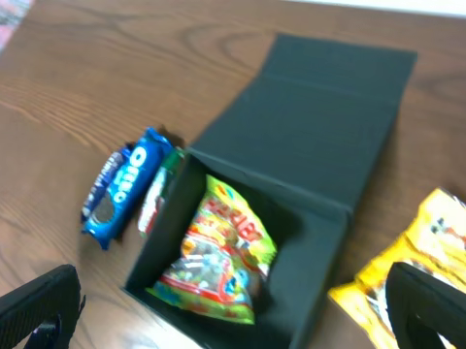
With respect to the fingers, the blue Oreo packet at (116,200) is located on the left.
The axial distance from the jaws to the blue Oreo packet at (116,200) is 32.3 centimetres.
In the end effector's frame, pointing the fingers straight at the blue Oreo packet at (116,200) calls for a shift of 16.4 centimetres left and 15.3 centimetres down.
